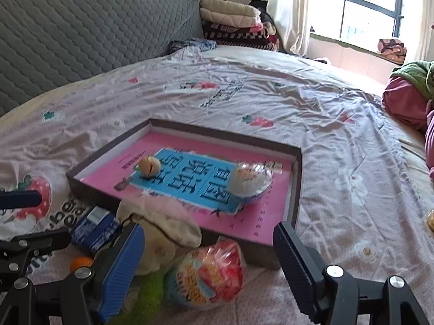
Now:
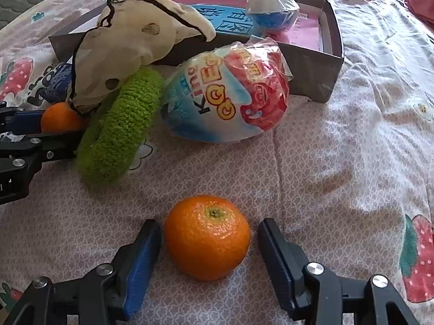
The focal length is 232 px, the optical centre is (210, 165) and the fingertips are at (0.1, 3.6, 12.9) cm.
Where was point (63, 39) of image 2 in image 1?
[78, 184]
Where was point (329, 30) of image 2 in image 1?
[295, 193]
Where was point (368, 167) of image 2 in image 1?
[298, 320]
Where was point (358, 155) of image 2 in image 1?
[292, 313]
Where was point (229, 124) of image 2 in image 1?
[202, 305]
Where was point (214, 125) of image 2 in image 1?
[194, 305]
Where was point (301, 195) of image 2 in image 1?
out of view
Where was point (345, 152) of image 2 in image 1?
[284, 309]
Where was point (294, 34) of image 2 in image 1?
[266, 199]
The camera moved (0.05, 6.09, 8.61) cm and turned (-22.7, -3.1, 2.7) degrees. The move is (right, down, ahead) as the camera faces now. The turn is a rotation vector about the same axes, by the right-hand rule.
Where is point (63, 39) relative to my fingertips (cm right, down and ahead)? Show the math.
Same point in image 1: (78, 184)
Lens distortion: too large to triangulate
Estimated depth ≈ 18.7 cm
Right of the camera ≈ -16.1 cm
Down from the camera ≈ -13.8 cm
From the fingertips = (right, down, depth) − fingertips = (-16.1, -13.8, 18.7) − (0.1, 3.6, 12.9) = (-16.2, -17.4, 5.8) cm
Is that point where the fingertips would close? no
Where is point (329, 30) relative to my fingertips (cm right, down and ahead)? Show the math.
Same point in image 1: (295, 193)
Lens distortion: too large to triangulate
Estimated depth ≈ 19.2 cm
Right of the camera ≈ 12.8 cm
Down from the camera ≈ -14.5 cm
From the fingertips = (right, down, depth) − fingertips = (12.8, -14.5, 19.2) − (0.1, 3.6, 12.9) = (12.7, -18.1, 6.3) cm
Is that point where the fingertips would close? no
